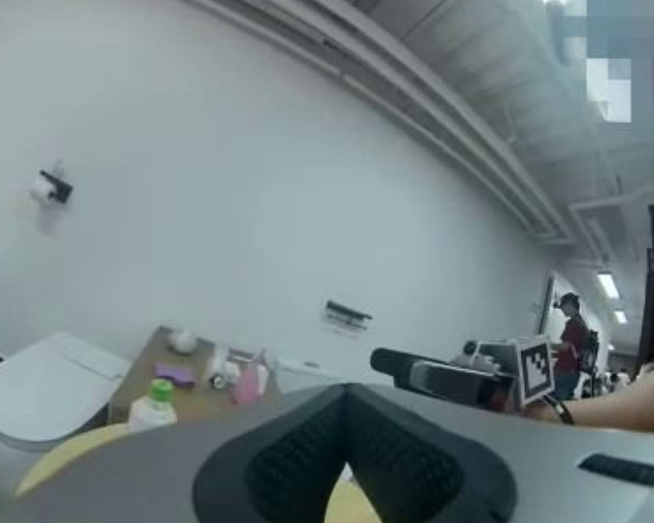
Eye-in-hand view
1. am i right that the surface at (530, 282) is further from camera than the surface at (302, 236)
Yep
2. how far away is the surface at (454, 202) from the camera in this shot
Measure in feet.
7 feet or so.
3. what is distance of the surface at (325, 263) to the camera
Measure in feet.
About 5 feet from the camera.
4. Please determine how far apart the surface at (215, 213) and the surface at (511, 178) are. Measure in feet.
I get 7 feet.
